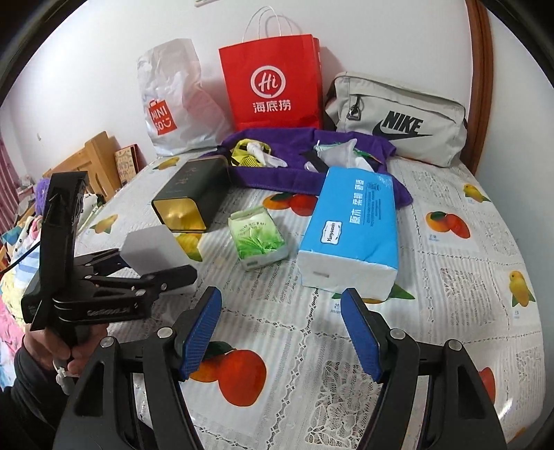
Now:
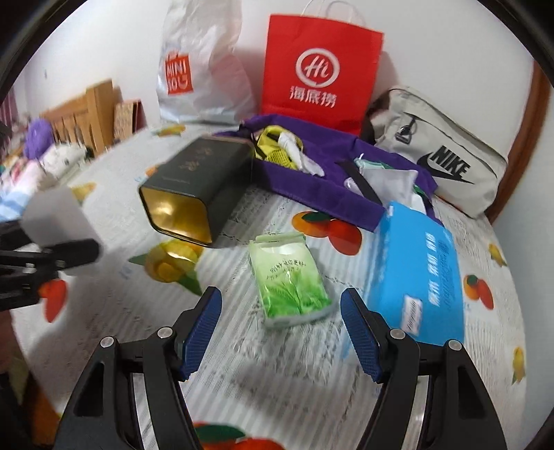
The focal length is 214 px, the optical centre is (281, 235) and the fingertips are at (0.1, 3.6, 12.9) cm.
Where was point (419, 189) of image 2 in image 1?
[363, 152]
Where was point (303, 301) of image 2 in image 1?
[264, 245]
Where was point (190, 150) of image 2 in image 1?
[181, 171]
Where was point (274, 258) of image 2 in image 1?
[243, 223]
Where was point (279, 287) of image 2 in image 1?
[246, 239]
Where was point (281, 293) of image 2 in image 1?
[248, 242]
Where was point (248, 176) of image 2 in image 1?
[227, 180]
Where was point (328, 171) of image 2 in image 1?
[292, 162]
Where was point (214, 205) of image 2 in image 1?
[202, 202]
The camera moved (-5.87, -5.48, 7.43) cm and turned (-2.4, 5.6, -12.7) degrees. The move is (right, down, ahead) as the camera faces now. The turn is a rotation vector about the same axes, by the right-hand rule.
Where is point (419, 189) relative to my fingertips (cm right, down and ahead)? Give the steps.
In image 1: (363, 152)
Lens distortion: too large to triangulate
Depth ~ 23.7 cm
Right of the camera ~ 18.3 cm
Down from the camera ~ -6.1 cm
From the fingertips = (right, down, depth) - fingertips = (18.3, -6.1, 23.7) - (0.1, 3.6, 12.9) = (18.2, -9.7, 10.8) cm
Between the fingers? no
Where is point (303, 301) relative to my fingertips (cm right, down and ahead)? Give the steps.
In image 1: (264, 245)
Lens distortion: small
Without the rotation = (264, 245) rotated by (2.4, -5.6, 12.7) degrees = (242, 230)
Shift in y = 230 - 301 = -71 px
Pixels from centre = 230 - 235 = -5 px
Depth = (focal length * move down - pixels from centre * move ahead) / shift = (214 * (-5.48) - (-5) * 7.43) / (-71) = (-1172.72 - (-37.15)) / (-71) = -1135.57 / (-71) = 16.0 cm
Right of the camera ~ 1.7 cm
Down from the camera ~ 5.1 cm
From the fingertips = (right, down, depth) - fingertips = (1.7, 5.1, 16.0) - (0.1, 3.6, 12.9) = (1.6, 1.5, 3.1) cm
Between the fingers? no
